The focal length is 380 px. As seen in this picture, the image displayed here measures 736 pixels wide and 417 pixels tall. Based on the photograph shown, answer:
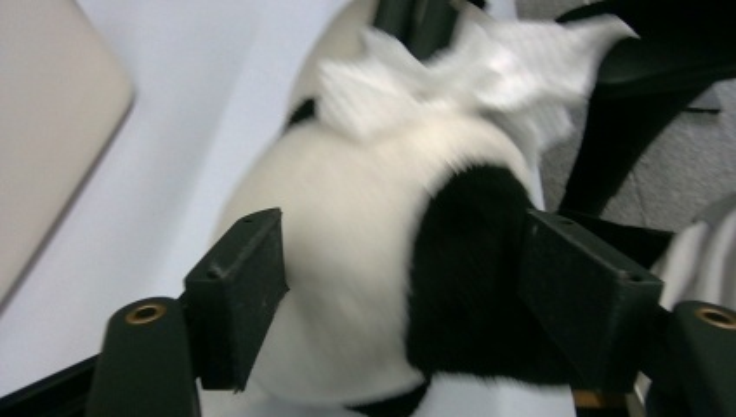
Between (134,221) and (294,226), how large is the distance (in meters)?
0.205

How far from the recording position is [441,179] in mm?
112

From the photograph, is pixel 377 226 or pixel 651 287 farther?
pixel 377 226

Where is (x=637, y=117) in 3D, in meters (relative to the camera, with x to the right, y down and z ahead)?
(0.253, -0.085, 0.351)

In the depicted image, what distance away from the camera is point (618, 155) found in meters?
0.404

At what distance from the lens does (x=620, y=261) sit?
0.065m

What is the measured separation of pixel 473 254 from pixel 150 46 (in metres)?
0.382

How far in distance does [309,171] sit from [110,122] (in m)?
0.254

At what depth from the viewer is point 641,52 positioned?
28.4 centimetres

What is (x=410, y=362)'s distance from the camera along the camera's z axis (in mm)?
118

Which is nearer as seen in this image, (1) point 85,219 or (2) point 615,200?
(1) point 85,219

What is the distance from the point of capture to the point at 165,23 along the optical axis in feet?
1.202

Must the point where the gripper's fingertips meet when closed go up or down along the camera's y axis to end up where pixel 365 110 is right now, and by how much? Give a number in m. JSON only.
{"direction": "up", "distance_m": 0.040}

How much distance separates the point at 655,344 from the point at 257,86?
0.325m

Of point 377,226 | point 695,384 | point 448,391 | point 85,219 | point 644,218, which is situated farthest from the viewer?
point 644,218

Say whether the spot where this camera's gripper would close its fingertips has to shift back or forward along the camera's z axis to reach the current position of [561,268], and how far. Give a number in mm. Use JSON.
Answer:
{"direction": "back", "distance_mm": 37}

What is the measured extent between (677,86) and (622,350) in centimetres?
32.0

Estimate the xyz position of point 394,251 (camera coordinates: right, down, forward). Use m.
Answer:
(0.008, 0.013, 0.115)

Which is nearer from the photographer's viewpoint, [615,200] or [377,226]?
[377,226]

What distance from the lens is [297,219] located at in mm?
121

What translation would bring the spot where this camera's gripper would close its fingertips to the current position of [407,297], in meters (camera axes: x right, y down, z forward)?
(0.002, 0.020, 0.000)

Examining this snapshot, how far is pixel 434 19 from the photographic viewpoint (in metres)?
0.136

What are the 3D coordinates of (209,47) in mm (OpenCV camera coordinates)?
(-148, -149, 348)

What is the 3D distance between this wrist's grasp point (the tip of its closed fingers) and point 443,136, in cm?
3.5

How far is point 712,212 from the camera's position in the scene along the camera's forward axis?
0.344 m

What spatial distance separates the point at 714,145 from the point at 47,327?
1.514 metres

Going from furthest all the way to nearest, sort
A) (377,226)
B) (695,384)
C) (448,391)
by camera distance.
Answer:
(448,391)
(377,226)
(695,384)
